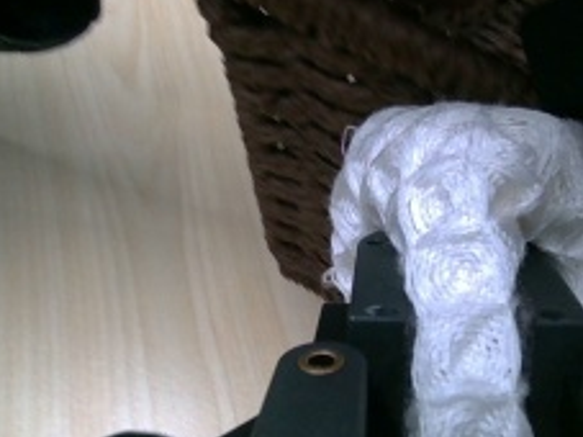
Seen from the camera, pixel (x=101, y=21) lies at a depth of 30.4 cm.
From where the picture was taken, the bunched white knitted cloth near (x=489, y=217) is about 7.6 cm away.
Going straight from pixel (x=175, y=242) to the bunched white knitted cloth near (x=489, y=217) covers 15.9 cm.
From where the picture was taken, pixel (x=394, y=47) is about 10.2 cm away.
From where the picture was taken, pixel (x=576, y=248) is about 8.0 cm away.
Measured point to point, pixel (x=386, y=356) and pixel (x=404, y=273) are 1.3 cm apart.
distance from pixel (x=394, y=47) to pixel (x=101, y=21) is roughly 24.1 cm
